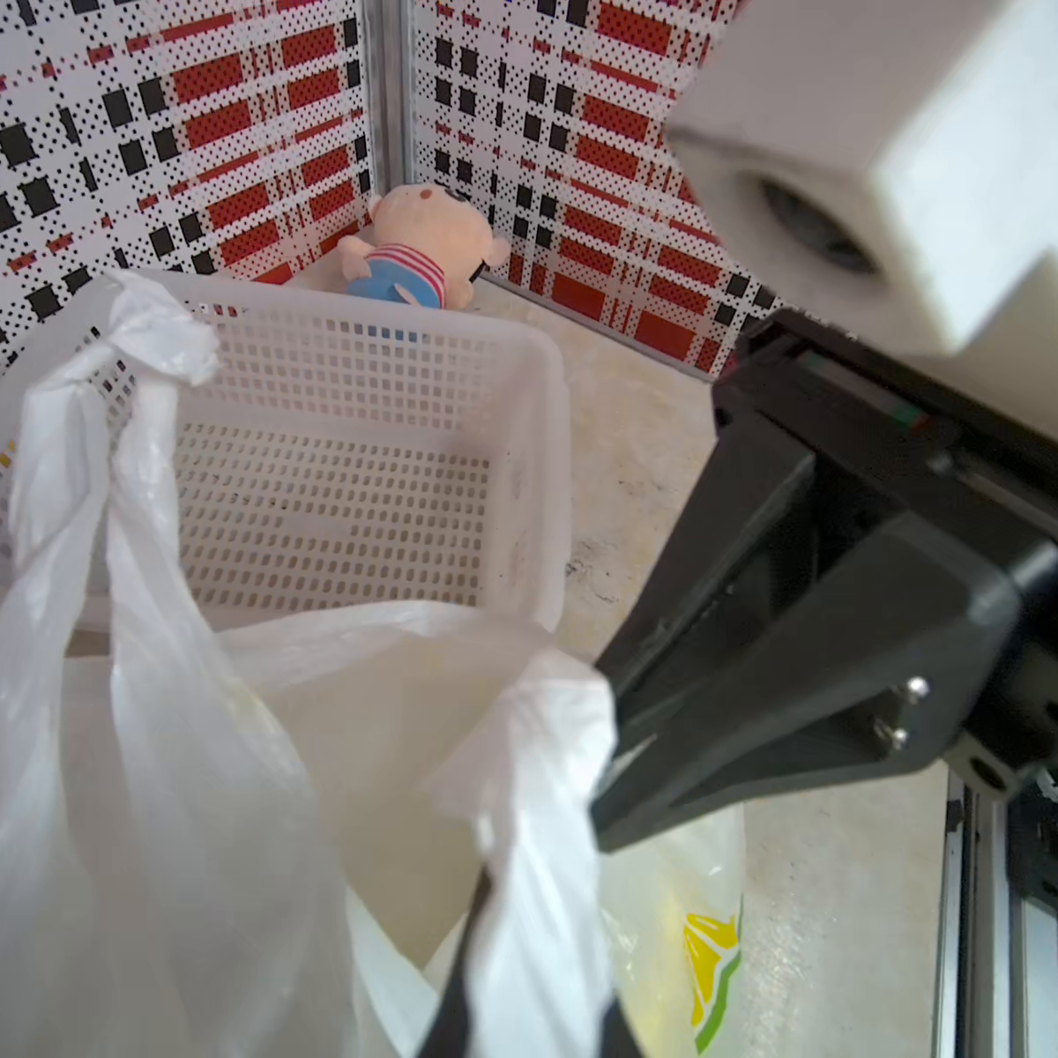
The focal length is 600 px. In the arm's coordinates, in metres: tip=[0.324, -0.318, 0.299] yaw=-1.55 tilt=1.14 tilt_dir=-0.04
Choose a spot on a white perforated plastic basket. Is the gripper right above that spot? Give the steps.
White perforated plastic basket: at (370, 457)
Going straight down, the gripper lands at: (457, 976)
Offset right in the picture ≈ -0.096 m
Offset up in the picture ≈ 0.334 m
Picture right, in the arm's axes = (cos(yaw), sin(yaw)) = (cos(-1.55), sin(-1.55)) = (0.021, -1.000)
Picture up, in the arm's axes = (-sin(yaw), cos(yaw)) = (1.000, 0.021)
Move = offset right * picture right + offset up * picture up = -0.096 * (0.021, -1.000) + 0.334 * (1.000, 0.021) = (0.332, 0.103) m
Goal = tip + move = (0.324, -0.318) + (0.332, 0.103) = (0.656, -0.215) m
Distance to move = sqrt(0.332^2 + 0.103^2) = 0.348 m
Lined up (within 0.02 m)? 0.348 >= 0.02, so no
